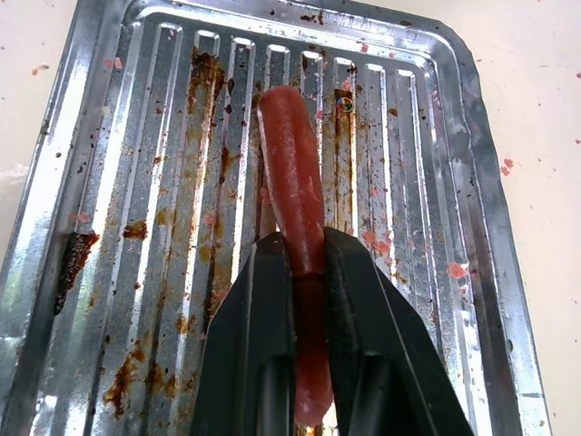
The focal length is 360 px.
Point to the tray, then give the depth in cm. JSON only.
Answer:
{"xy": [108, 136], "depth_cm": 11.5}

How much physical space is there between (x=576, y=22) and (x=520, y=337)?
0.192 m

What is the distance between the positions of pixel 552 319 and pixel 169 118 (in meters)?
0.159

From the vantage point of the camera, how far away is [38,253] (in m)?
0.091

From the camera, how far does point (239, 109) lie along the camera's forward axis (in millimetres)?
127

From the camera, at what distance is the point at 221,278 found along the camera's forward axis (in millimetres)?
108

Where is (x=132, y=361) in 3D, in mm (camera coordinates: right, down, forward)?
(-41, 39, 98)

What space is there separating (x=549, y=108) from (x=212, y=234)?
0.568 ft

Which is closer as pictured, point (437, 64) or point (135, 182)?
point (135, 182)

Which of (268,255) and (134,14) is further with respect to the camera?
(134,14)

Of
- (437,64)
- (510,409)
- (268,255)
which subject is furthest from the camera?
(437,64)

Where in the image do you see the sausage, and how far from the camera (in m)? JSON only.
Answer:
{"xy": [292, 195], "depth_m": 0.094}

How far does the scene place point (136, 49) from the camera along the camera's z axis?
4.95 inches

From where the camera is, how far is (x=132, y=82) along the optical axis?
0.123 metres

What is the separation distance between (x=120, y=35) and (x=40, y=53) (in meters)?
0.028

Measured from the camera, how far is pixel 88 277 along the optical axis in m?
0.102

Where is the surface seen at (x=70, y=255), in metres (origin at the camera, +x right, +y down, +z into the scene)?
(-0.060, 0.011, 0.102)

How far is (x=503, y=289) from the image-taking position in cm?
11.6

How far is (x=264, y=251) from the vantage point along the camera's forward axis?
8.8 cm
